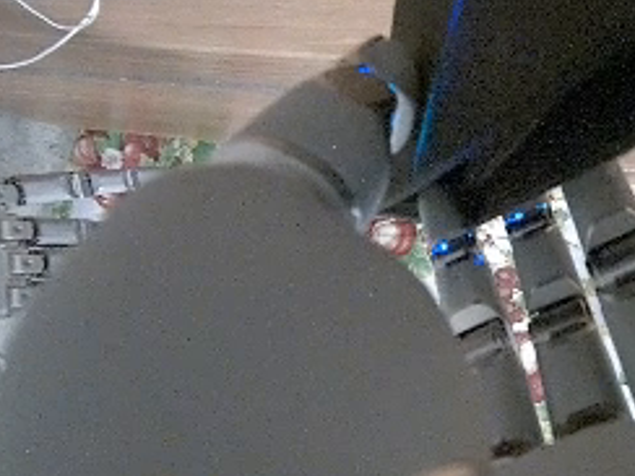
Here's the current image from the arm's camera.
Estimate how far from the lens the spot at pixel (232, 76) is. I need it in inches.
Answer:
22.8 in.
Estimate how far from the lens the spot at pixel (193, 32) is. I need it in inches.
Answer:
I'd estimate 18.9 in.
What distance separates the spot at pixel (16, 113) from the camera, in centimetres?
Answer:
104.6 cm.
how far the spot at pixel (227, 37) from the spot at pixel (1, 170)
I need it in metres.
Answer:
Best guess: 0.689 m.
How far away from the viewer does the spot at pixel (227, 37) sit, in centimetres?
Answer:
About 47.4 cm from the camera.
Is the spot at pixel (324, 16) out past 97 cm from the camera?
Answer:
no
